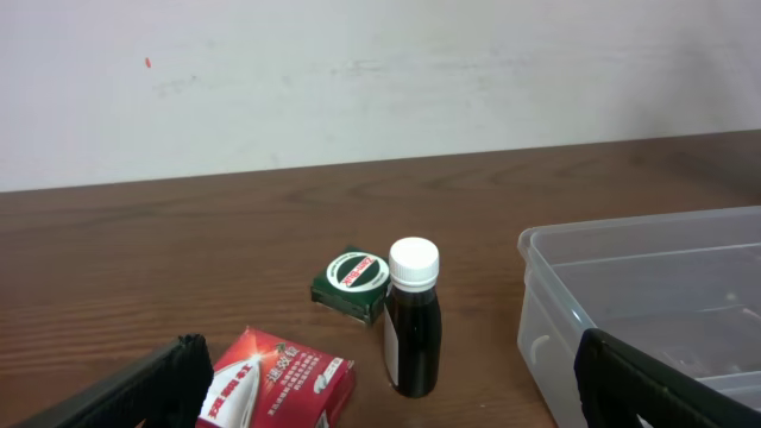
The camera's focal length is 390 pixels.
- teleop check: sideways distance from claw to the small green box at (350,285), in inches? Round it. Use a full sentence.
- The left-right offset of the small green box at (350,285) with respect to the end effector is 1in left.
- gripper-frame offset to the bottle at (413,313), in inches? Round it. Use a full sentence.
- The fingertips will meet the bottle at (413,313) after a gripper-frame move of 1in right, 3in down and 4in forward.
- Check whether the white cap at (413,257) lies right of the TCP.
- Yes.
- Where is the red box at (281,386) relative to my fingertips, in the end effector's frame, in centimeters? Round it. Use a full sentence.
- In the end effector's own frame, reaching the red box at (281,386) takes a move of 6cm left, 13cm down and 10cm forward.
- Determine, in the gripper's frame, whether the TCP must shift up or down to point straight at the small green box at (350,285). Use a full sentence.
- In gripper coordinates, pointing straight at the small green box at (350,285) requires the gripper to move down.
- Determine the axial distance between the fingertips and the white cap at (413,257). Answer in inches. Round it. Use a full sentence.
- Looking down the gripper's axis, the fingertips are behind the white cap at (413,257) by 5in.
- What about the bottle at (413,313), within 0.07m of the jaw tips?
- No.
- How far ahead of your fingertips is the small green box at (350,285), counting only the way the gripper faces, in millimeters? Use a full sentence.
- The fingertips would draw even with the small green box at (350,285) after a forward move of 203mm.
